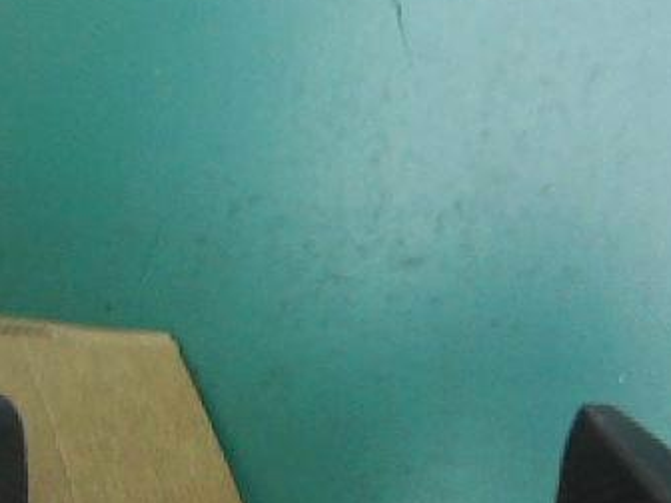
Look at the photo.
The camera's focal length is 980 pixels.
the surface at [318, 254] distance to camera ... 26.9 centimeters.
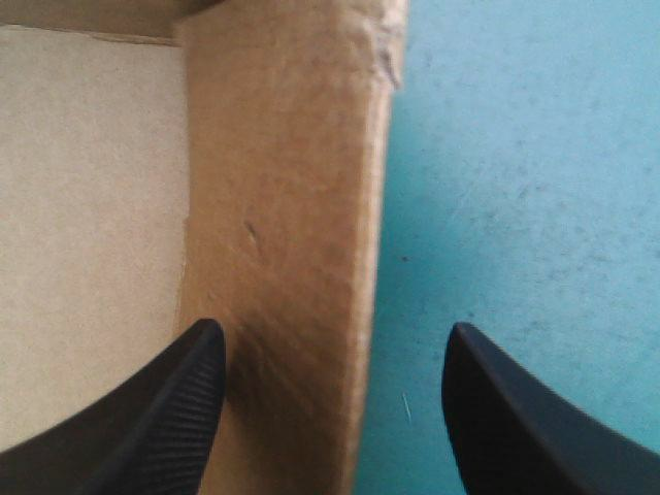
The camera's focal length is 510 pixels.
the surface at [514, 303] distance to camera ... 18.5 centimeters.
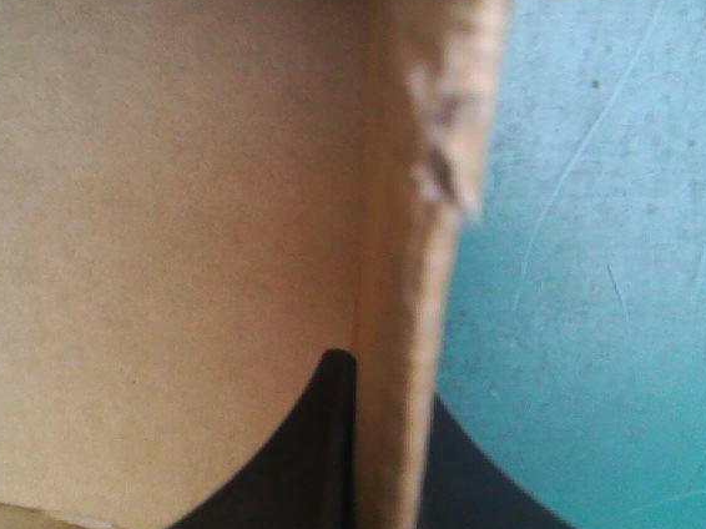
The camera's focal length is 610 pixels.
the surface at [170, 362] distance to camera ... 19.2 centimeters.
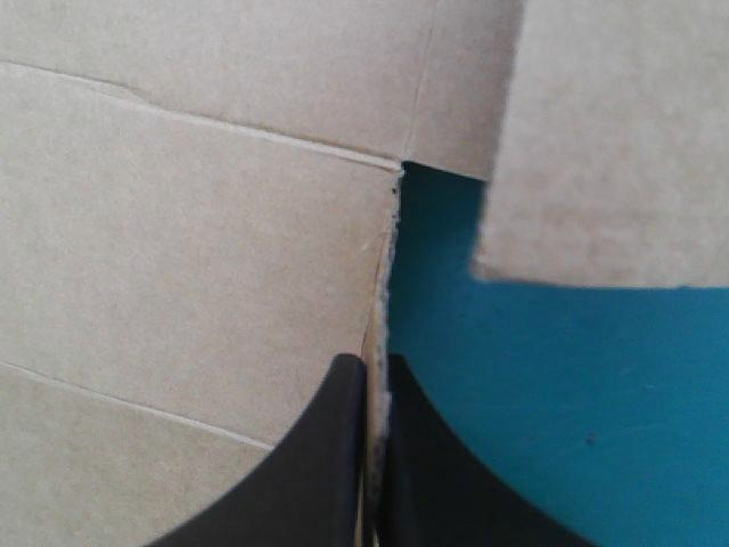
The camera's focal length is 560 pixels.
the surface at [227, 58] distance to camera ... 16.0 centimeters.
